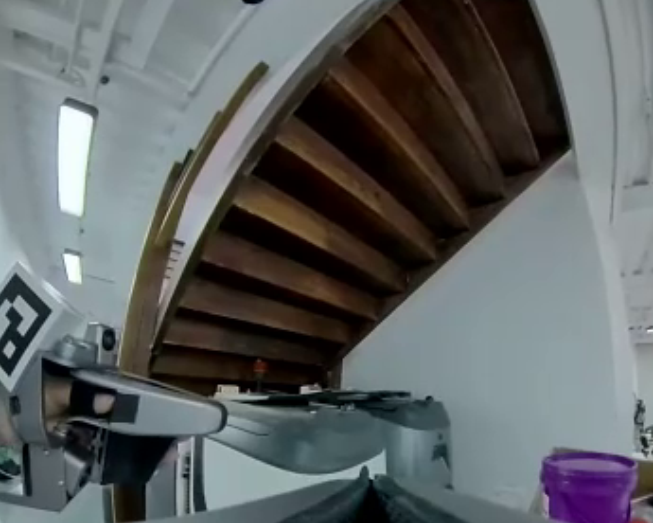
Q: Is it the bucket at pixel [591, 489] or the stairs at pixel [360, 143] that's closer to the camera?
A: The bucket is nearer.
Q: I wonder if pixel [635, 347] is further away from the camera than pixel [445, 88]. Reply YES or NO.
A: YES.
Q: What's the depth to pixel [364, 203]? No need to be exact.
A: It's about 1.29 metres away.
